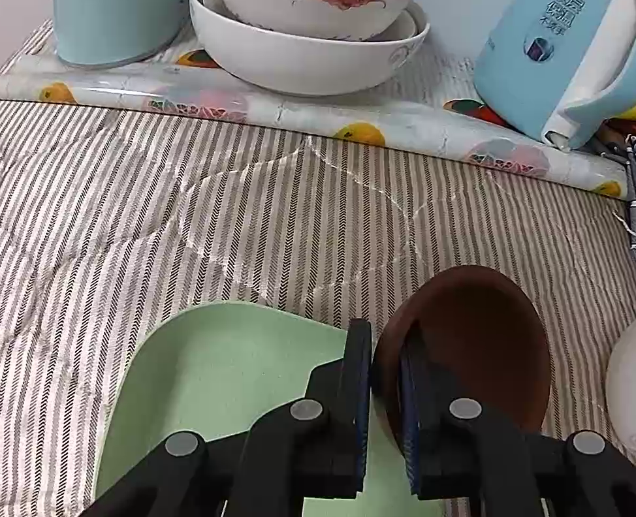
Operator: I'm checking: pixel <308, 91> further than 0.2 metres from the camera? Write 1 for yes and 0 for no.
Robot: 1
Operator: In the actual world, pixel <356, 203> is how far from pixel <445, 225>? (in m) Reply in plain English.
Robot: Best guess: 0.065 metres.
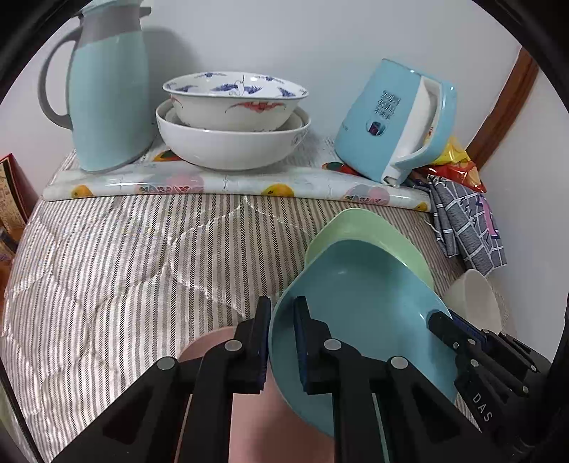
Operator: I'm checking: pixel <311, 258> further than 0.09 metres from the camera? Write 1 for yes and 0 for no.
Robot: 1
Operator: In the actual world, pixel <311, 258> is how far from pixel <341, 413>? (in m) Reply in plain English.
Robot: Best guess: 0.149 metres.
